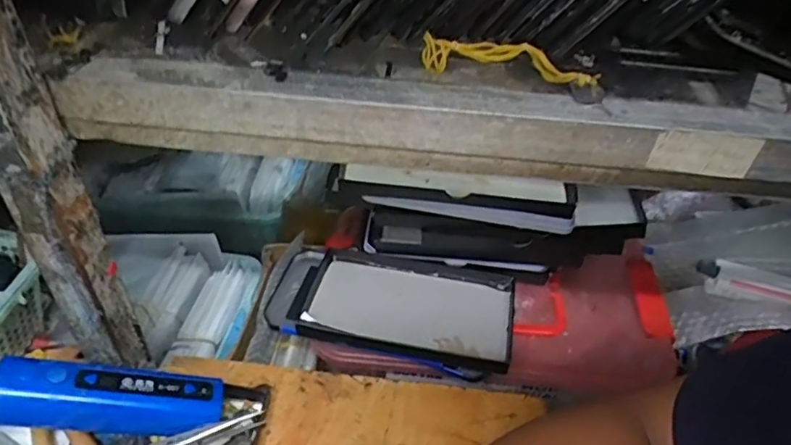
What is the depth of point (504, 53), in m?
0.297
